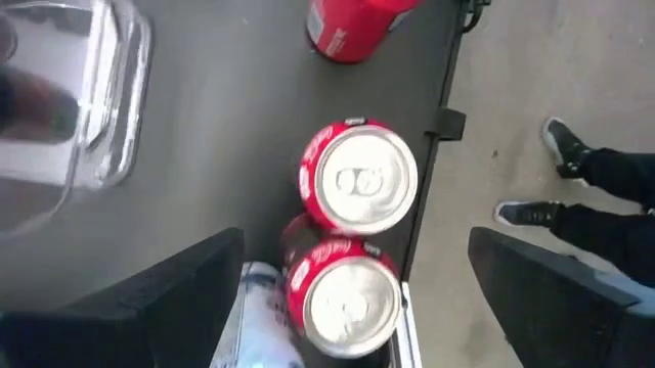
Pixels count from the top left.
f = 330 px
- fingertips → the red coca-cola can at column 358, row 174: 2.5 inches
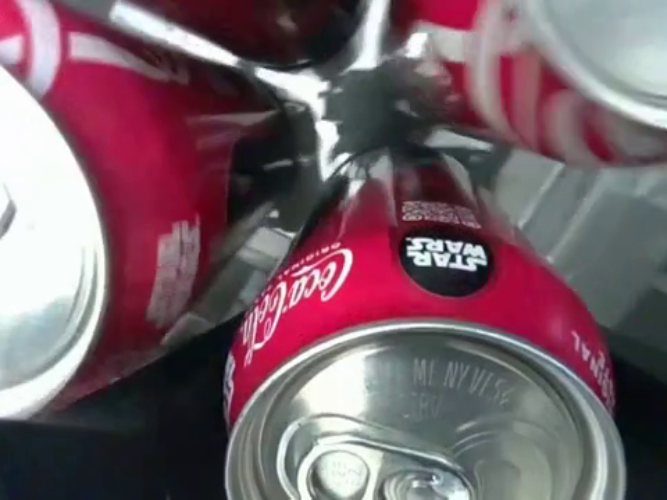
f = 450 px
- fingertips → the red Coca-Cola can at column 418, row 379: 2.3 inches
